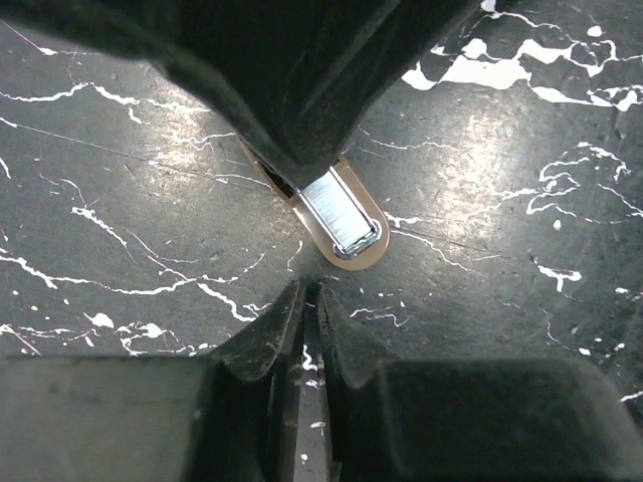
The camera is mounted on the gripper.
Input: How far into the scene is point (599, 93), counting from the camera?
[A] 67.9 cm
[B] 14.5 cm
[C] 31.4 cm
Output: B
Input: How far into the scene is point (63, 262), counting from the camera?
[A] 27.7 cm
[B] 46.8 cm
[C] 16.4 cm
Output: C
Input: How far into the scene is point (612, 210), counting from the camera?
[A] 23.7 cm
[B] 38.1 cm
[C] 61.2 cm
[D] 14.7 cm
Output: D
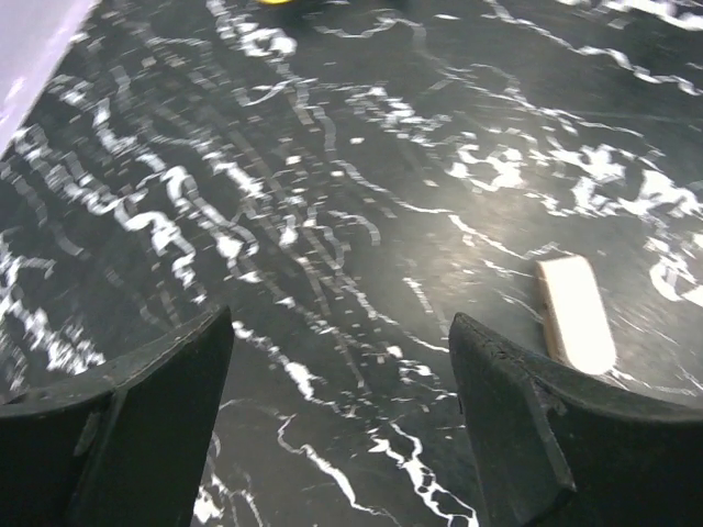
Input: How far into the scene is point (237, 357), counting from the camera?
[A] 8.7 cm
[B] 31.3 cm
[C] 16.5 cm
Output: B
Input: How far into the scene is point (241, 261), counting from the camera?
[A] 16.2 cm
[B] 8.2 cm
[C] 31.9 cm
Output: C
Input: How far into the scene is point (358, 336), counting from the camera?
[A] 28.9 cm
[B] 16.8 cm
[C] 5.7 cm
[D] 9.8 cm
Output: A
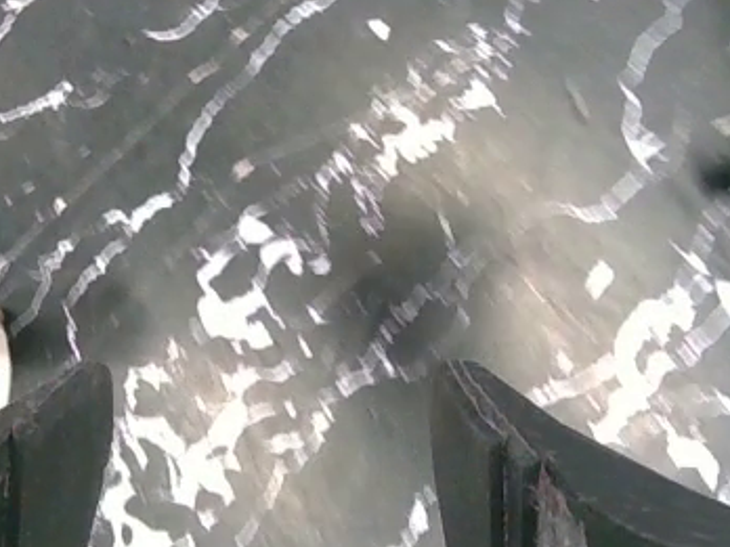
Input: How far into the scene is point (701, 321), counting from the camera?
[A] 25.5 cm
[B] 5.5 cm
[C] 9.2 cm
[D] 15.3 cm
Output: A
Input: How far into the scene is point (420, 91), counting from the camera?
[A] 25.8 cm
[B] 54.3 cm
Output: A
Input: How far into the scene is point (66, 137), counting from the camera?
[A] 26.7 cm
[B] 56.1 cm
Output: A
